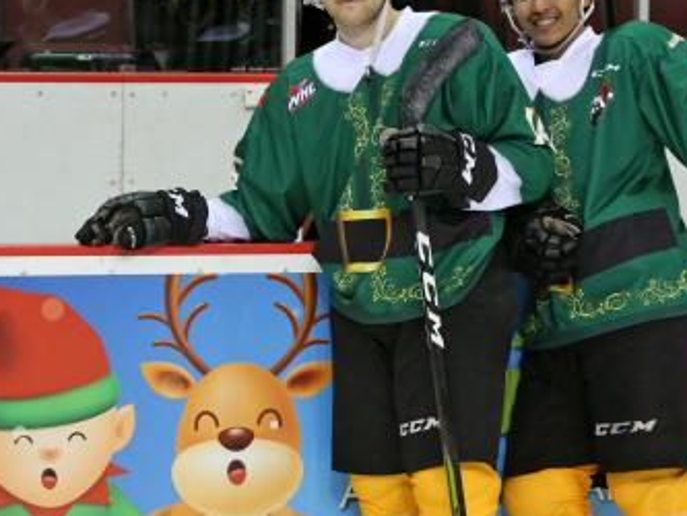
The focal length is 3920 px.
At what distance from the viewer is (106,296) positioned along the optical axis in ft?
20.0

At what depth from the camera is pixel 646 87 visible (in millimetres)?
5986

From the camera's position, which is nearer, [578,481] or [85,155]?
[578,481]

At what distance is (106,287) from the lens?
6.09m

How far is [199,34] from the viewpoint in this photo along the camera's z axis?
10.4 metres

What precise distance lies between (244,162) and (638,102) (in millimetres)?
667

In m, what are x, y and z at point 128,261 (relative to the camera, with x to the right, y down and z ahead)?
(-0.33, 0.00, 6.10)

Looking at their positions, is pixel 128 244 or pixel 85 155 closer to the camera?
pixel 128 244

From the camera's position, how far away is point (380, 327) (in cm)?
591

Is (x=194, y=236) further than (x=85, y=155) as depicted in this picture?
No

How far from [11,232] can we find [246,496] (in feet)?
12.1

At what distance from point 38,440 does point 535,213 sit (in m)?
0.85

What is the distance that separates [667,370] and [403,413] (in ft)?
1.35

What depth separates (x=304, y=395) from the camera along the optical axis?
244 inches

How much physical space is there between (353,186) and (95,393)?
0.55 metres

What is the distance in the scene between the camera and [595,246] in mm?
5957

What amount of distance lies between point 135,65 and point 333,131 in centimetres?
431

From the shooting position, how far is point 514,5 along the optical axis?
6.24 meters

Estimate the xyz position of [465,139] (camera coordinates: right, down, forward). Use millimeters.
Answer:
(176, -171, 5662)

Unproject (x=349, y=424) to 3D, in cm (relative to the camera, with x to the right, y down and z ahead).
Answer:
(1, 25, 596)

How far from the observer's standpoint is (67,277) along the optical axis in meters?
6.07
